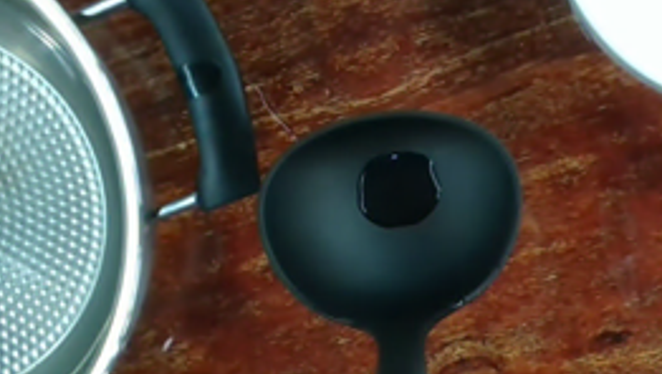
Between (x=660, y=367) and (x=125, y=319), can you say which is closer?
(x=125, y=319)

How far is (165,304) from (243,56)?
13.4 cm

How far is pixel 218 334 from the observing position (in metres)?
0.596

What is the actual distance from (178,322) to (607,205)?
0.230 m

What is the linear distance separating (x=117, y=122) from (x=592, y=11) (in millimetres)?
209

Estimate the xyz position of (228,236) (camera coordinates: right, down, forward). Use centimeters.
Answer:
(-5.3, 2.6, 59.5)

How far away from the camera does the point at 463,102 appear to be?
1.890 feet

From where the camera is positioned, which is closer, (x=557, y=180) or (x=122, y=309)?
(x=122, y=309)

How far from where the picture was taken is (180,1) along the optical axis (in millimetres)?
487

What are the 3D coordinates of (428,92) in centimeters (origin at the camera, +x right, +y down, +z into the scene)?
(4.9, -4.8, 58.0)

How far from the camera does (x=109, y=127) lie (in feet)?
1.644

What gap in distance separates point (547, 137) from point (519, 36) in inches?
2.06

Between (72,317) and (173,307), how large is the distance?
0.165 feet

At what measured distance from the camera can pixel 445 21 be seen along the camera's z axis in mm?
579

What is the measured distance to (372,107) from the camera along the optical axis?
0.584 meters

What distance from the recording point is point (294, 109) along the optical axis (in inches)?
23.24

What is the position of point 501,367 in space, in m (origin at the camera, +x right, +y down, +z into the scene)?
(0.087, 0.093, 0.576)

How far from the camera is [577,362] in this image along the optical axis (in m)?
0.570

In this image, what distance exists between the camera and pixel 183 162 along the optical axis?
600mm

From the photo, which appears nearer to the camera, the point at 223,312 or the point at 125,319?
the point at 125,319

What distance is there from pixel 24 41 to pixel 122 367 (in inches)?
6.76
